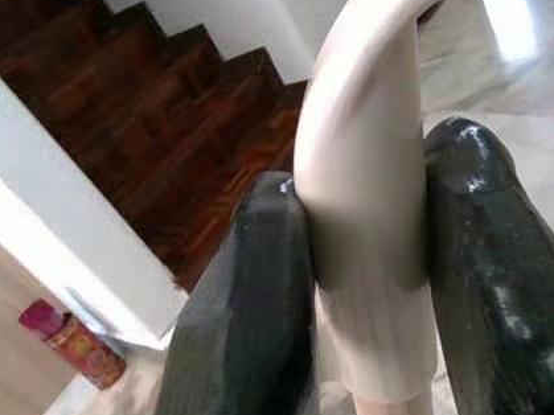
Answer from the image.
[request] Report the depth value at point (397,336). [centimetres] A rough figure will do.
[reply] 10
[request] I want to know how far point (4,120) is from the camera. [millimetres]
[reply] 1140
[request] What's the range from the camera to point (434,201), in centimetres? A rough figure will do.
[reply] 8
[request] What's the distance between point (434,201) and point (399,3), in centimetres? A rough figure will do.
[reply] 3
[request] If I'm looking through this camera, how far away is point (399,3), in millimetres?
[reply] 61
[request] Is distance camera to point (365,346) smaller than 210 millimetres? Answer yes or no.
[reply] yes
